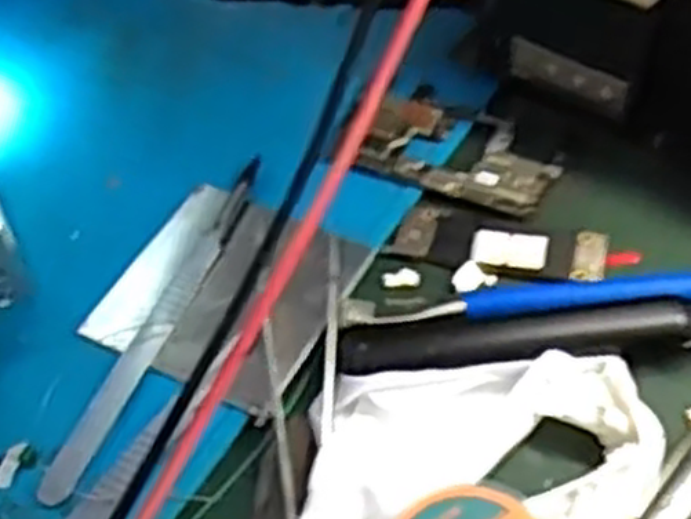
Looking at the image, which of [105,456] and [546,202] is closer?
[105,456]

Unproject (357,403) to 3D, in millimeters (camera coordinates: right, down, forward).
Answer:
(4, 41, 307)

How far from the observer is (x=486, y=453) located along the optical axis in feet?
0.96

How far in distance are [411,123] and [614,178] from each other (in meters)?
0.07

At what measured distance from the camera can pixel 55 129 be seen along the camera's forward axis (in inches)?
15.00

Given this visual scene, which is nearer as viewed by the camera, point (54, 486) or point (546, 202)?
point (54, 486)

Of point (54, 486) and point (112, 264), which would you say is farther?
point (112, 264)

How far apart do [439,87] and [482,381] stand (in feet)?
0.41

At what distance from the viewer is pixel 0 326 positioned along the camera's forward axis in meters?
0.34

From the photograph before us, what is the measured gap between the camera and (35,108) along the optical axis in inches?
15.24

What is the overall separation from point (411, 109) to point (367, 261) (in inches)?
2.45

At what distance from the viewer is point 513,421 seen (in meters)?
0.30

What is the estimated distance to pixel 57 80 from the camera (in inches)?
15.61

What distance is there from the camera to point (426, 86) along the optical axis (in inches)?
15.06

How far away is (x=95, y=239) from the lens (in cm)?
35.5

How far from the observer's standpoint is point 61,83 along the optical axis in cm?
39.6

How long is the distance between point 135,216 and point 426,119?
0.10 metres

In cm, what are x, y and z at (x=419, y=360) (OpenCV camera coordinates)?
(2.1, 2.8, 30.1)

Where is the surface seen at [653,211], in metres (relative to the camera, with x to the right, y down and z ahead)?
(0.102, -0.016, 0.355)

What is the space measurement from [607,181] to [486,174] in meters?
0.04

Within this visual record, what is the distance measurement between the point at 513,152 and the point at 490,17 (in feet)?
0.15
